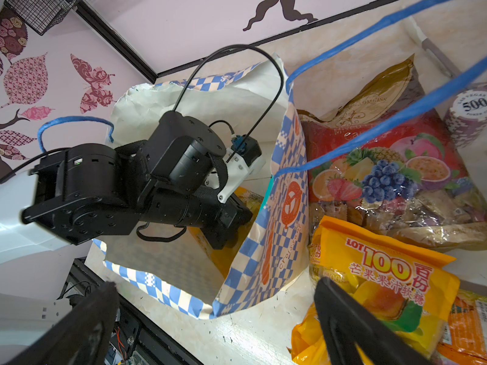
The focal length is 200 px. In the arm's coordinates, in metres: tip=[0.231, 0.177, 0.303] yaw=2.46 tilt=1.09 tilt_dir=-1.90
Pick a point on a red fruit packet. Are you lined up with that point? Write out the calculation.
Red fruit packet: at (390, 164)
Where the gripper would land if it went straight down: (319, 292)
Error right in the image ≈ 0.128 m
Error up in the image ≈ 0.135 m
Image right, in the arm's axes = (cos(yaw), sin(yaw)) = (cos(2.46), sin(2.46)) = (-0.777, 0.630)
Image up, in the arm's axes = (-sin(yaw), cos(yaw)) = (-0.630, -0.777)
Move = error right × image right + error up × image up = 0.128 × (-0.777, 0.630) + 0.135 × (-0.630, -0.777) = (-0.185, -0.024) m
New position = tip + move = (0.231, 0.177) + (-0.185, -0.024) = (0.046, 0.153) m
Distance to move = √((-0.185)² + (-0.024)²) = 0.187 m
Lined up (within 0.02 m)? 0.187 ≥ 0.02, so no
